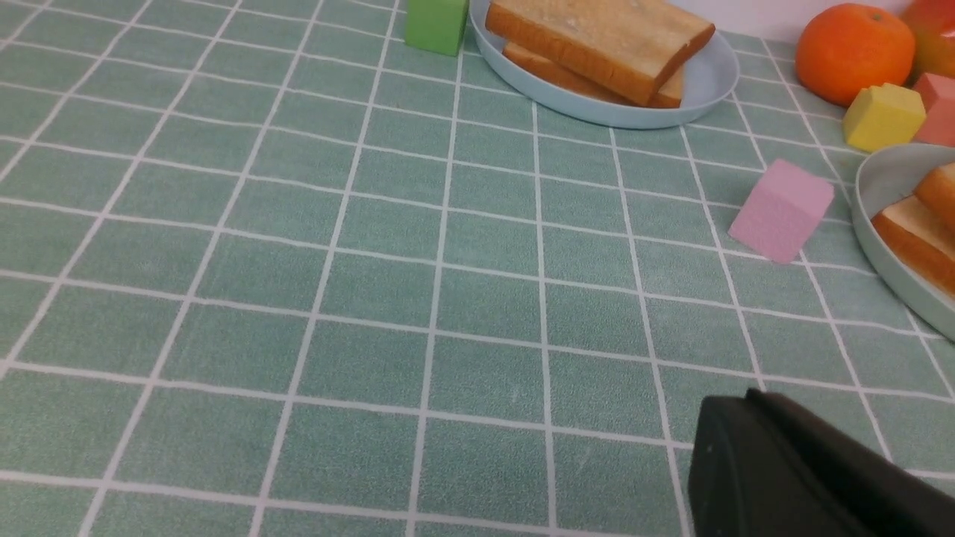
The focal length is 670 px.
For my lab report, what is the width of the pink cube at pixel [780, 208] (cm)? Format: JSON
Answer:
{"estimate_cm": 3.6}
Can you tell how far the pink cube at pixel [780, 208] is from the camera (cm)? Format: JSON
Answer:
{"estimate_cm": 33.9}
